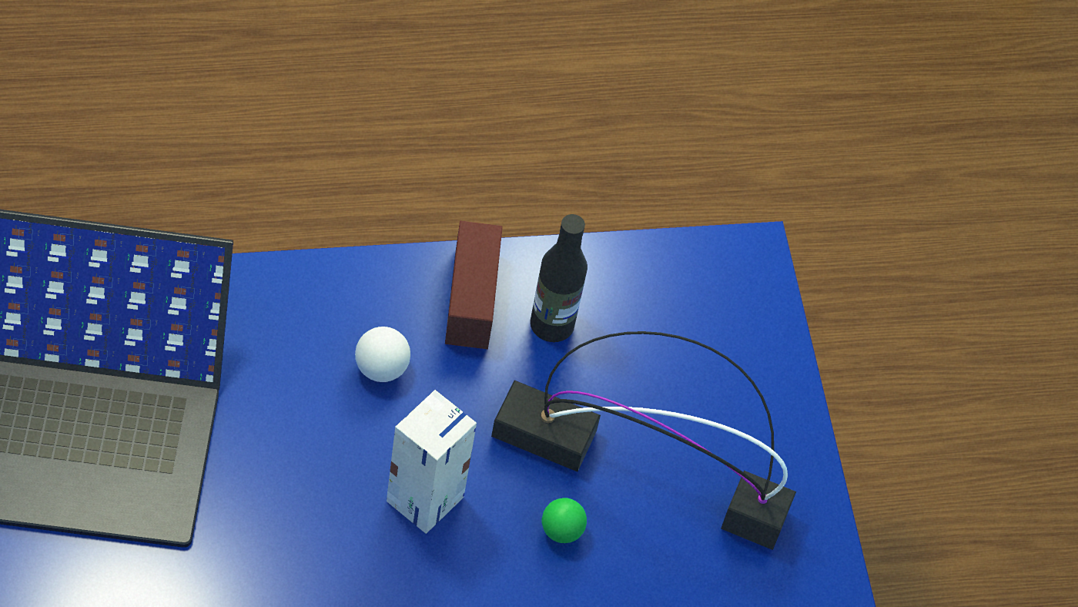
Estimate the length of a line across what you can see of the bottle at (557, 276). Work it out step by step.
Actual size: about 5.8 cm
Opposite edges: (539, 273), (583, 282)
Size in the image = sqrt((583 - 539)^2 + (282 - 273)^2) = 45 px
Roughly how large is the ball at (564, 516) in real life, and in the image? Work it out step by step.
Actual size: about 5.6 cm
Opposite edges: (564, 498), (564, 542)
Size in the image = 542 - 498 = 44 px
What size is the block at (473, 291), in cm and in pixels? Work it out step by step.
Actual size: about 16.7 cm
Opposite edges: (467, 346), (481, 223)
Size in the image = sqrt((481 - 467)^2 + (346 - 223)^2) = 124 px
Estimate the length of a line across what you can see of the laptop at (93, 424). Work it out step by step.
Actual size: about 38.6 cm
Opposite edges: (80, 534), (119, 224)
Size in the image = sqrt((119 - 80)^2 + (534 - 224)^2) = 312 px
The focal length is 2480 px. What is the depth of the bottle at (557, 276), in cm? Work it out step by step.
Distance = focal length * actual size / size in the image = 2480 * 5.8 / 45 = 319.6 cm
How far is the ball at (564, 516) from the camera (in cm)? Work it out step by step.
Distance = focal length * actual size / size in the image = 2480 * 5.6 / 44 = 315.6 cm
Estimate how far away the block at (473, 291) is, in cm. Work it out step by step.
Distance = focal length * actual size / size in the image = 2480 * 16.7 / 124 = 334.0 cm
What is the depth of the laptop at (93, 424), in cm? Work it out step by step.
Distance = focal length * actual size / size in the image = 2480 * 38.6 / 312 = 306.8 cm
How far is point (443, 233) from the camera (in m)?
4.228
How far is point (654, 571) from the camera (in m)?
3.120
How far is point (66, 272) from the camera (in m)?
3.115
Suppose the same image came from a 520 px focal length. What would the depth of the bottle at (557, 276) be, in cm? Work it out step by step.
Distance = focal length * actual size / size in the image = 520 * 5.8 / 45 = 67.0 cm
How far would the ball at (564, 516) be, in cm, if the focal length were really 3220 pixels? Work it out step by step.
Distance = focal length * actual size / size in the image = 3220 * 5.6 / 44 = 409.8 cm
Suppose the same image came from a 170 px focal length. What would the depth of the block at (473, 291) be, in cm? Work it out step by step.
Distance = focal length * actual size / size in the image = 170 * 16.7 / 124 = 22.9 cm
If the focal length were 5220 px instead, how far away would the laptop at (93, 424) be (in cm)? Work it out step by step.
Distance = focal length * actual size / size in the image = 5220 * 38.6 / 312 = 645.8 cm
